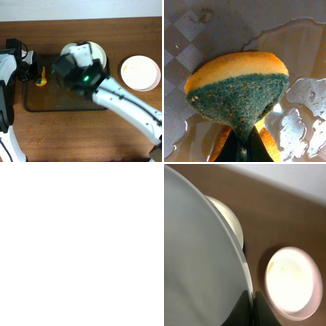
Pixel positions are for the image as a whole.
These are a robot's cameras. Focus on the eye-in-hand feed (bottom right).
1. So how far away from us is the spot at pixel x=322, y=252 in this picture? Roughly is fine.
51 cm.
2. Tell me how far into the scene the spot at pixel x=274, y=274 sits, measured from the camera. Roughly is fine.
39 cm.
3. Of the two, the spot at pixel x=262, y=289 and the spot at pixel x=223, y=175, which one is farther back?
The spot at pixel x=223, y=175.
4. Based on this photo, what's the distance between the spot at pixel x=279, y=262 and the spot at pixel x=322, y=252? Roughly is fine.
21 cm.
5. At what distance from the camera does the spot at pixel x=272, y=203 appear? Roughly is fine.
49 cm.
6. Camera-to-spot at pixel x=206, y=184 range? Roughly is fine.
41 cm.
